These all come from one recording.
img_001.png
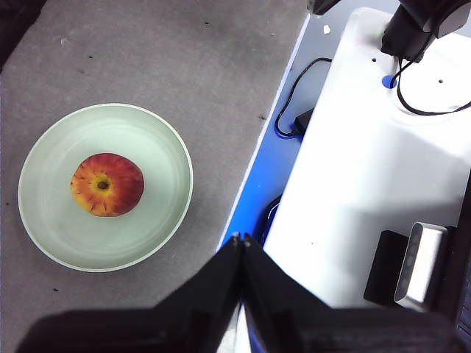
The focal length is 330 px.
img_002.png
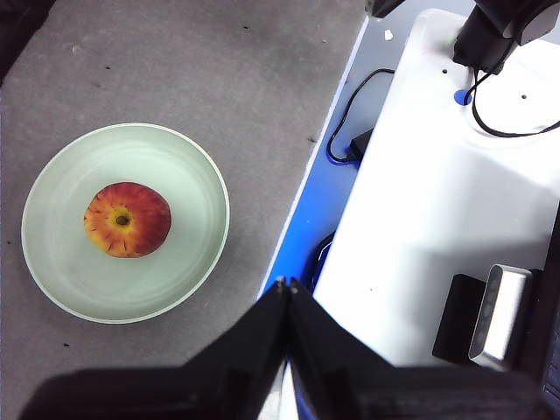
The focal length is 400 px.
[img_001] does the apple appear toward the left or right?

left

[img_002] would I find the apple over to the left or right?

left

